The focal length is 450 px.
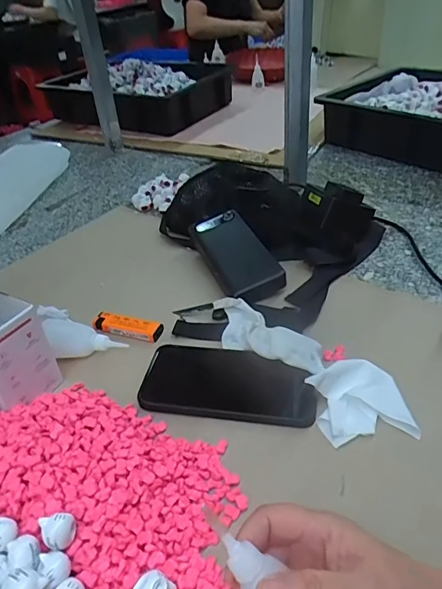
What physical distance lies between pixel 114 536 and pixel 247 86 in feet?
4.240

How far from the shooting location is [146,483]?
1.084ft

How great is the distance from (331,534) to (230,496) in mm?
112

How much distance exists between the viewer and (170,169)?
0.905 m

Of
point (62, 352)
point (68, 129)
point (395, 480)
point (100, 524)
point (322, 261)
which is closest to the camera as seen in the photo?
point (100, 524)

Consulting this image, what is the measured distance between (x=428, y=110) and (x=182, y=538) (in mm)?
803

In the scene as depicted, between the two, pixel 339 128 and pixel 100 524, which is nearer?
pixel 100 524

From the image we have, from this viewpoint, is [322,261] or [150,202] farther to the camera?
[150,202]

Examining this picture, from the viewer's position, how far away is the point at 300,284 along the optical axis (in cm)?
54.4

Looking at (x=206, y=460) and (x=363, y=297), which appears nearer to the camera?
(x=206, y=460)

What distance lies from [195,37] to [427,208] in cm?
190.0

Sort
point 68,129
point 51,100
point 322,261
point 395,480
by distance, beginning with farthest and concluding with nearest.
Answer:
point 51,100
point 68,129
point 322,261
point 395,480

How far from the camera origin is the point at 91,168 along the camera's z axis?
94.2cm

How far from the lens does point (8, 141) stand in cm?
115.3

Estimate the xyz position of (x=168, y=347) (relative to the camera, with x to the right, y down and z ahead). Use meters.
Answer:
(-0.055, 0.056, 0.468)

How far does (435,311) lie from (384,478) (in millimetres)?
187

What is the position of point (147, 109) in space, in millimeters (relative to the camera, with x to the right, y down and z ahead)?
(-175, -442, 1061)

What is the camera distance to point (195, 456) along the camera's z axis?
36.5cm

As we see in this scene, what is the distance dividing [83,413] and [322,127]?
0.816 metres

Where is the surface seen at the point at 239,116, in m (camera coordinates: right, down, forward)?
(0.047, -0.453, 1.132)

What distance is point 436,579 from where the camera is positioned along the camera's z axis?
236 mm

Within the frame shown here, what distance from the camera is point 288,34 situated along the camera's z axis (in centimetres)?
64.0

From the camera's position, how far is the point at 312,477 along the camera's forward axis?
1.430 ft
